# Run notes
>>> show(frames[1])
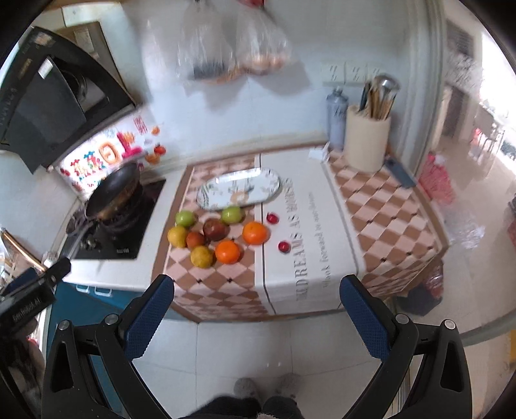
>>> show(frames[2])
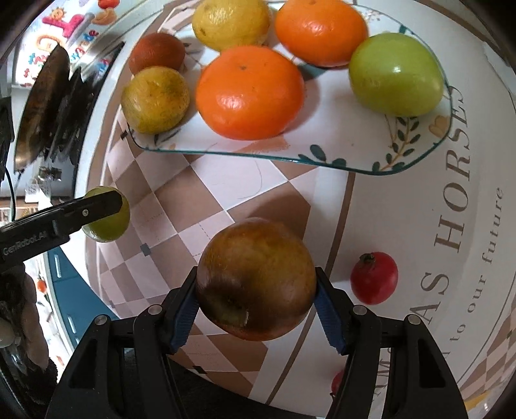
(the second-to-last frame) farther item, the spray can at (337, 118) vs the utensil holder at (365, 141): the spray can
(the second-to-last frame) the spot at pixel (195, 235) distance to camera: 52.8 cm
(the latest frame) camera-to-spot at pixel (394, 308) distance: 11.0 cm
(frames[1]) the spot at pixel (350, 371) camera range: 80.2 cm
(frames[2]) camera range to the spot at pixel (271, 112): 8.9 cm
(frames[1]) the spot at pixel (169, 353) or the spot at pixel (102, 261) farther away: the spot at pixel (169, 353)
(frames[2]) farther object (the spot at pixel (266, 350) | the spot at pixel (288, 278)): the spot at pixel (266, 350)
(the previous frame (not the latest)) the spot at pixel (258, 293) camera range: 48.5 cm
